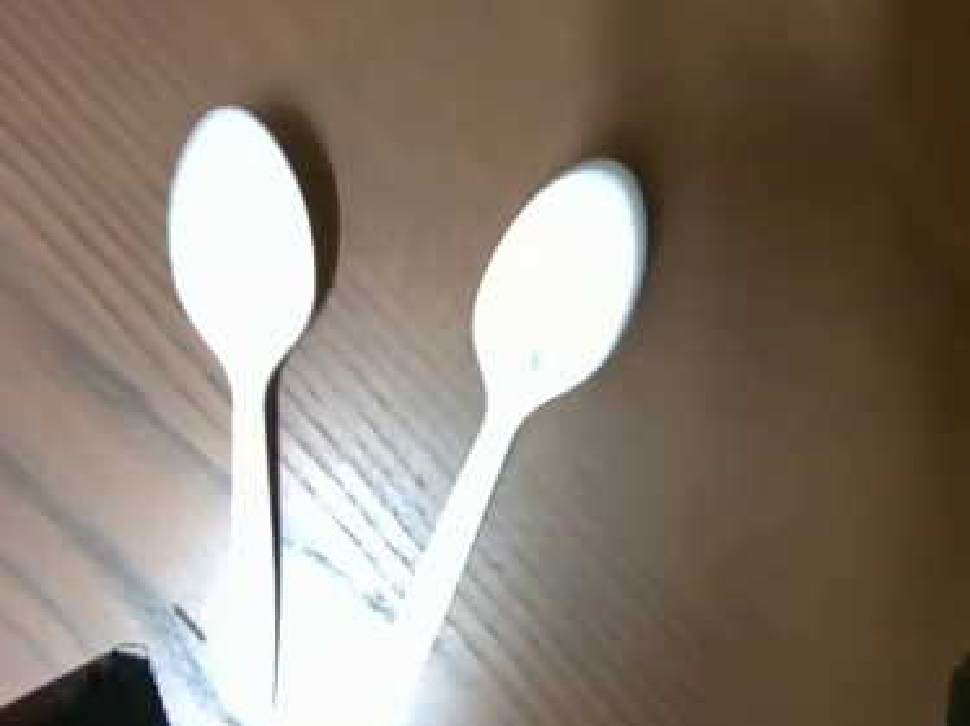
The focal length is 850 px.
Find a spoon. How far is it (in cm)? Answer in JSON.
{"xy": [242, 245], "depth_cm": 21.9}
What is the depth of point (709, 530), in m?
0.24
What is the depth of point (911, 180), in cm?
21.8
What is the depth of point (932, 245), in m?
0.22
